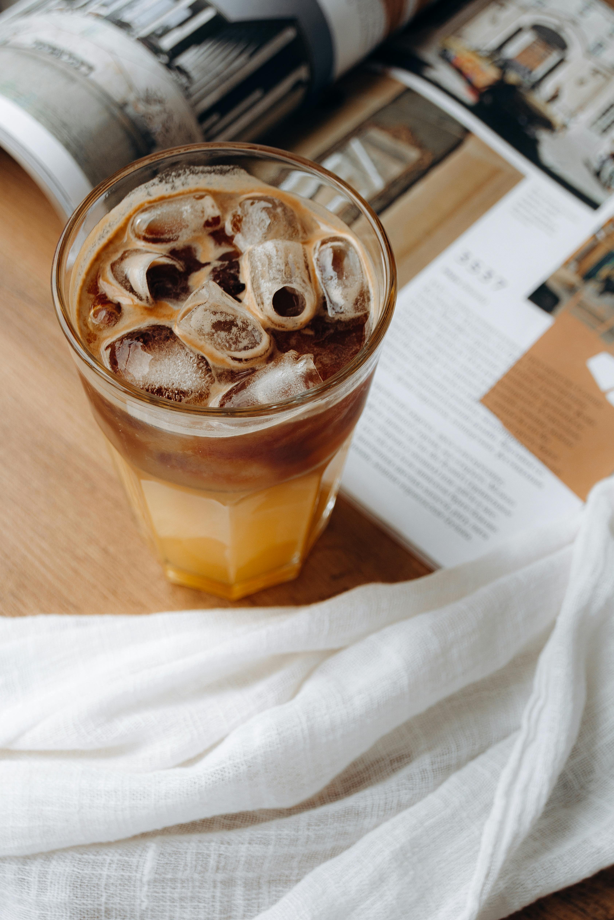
Q1. Which object is bigger overall: the ice cube seen at <161, 364> or the clear glass tumbler seen at <229, 456>? Answer in a sentence.
A1. The larger object between the ice cube seen at <161, 364> and the clear glass tumbler seen at <229, 456> turns out to be the clear glass tumbler.

Q2. how wide the clear glass tumbler seen at <229, 456> is? In inches, please. Answer in a sentence.
A2. The true width of the clear glass tumbler seen at <229, 456> is 3.0 inches.

Q3. What is the real-world size of the iced coffee seen at <224, 367> at its longest? In inches, please. Answer in a sentence.
A3. Tip to tip, the iced coffee seen at <224, 367> measures about 4.6 inches.

Q4. Ignore everything else; how wide is the glass rim seen at <215, 408>? In inches, please. Answer in a sentence.
A4. The estimated width of the glass rim seen at <215, 408> is 3.5 inches.

